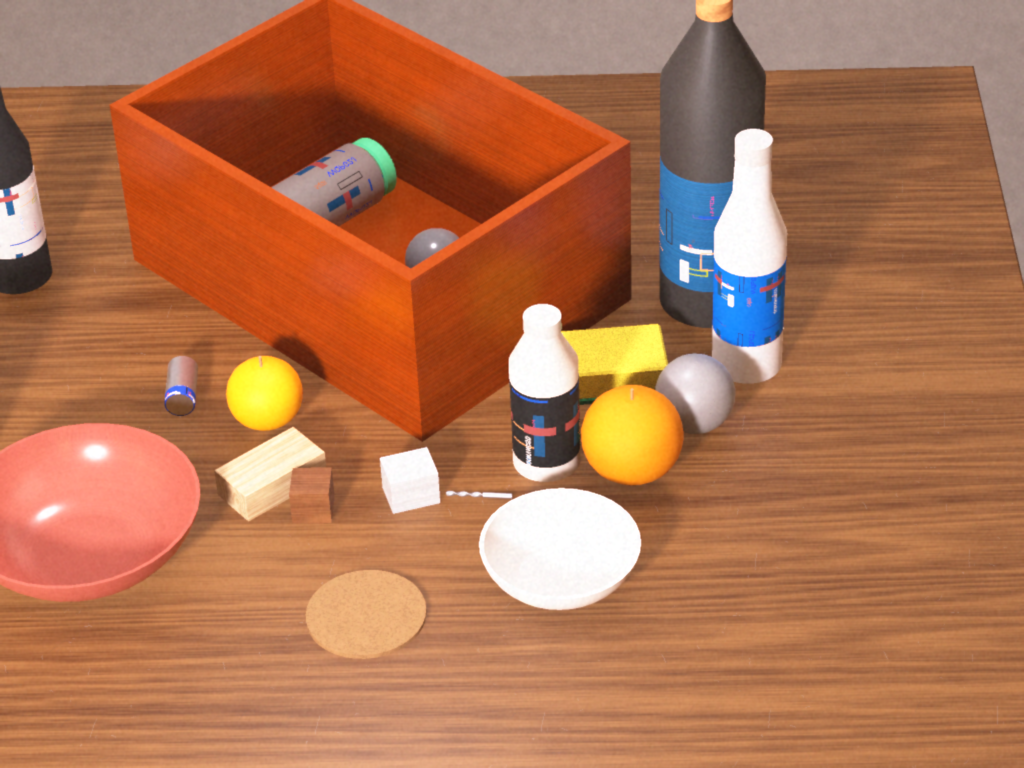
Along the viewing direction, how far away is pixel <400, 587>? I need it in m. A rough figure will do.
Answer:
2.0
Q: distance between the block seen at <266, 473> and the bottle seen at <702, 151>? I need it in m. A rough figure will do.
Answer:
0.4
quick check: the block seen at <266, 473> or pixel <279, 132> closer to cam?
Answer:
block seen at <266, 473>
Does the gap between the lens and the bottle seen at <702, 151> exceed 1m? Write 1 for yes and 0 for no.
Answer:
1
